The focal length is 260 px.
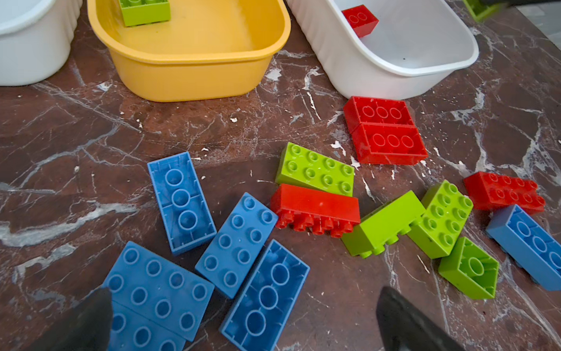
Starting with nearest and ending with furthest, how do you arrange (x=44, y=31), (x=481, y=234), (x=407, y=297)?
(x=44, y=31)
(x=407, y=297)
(x=481, y=234)

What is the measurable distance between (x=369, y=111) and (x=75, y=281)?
11.29 inches

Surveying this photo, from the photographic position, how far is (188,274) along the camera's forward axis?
0.563ft

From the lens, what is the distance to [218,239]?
0.185 metres

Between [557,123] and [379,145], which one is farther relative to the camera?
[557,123]

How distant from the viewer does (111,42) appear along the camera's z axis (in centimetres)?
16.4

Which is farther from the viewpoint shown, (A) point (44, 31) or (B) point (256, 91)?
(B) point (256, 91)

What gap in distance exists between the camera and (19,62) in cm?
17.1

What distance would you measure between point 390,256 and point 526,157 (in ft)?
0.818

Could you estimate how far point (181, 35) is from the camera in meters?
0.267

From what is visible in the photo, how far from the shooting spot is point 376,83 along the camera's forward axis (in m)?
0.273

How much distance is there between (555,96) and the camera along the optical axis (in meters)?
0.450

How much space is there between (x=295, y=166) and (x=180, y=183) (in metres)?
0.095

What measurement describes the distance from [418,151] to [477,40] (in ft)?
1.025

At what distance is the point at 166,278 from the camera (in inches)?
6.55

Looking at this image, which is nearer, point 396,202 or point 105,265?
point 105,265

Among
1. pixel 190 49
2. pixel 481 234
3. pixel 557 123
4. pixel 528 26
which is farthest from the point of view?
pixel 528 26

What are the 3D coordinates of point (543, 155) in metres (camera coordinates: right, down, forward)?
(0.323, -0.026, 0.379)

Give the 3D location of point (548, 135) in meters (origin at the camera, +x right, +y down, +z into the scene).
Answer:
(0.349, -0.052, 0.401)

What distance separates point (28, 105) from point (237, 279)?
21.7 centimetres

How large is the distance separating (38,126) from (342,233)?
0.263 metres

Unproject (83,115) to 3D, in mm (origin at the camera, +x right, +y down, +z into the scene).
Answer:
(-170, -48, 204)

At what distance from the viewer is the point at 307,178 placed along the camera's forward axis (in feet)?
0.751
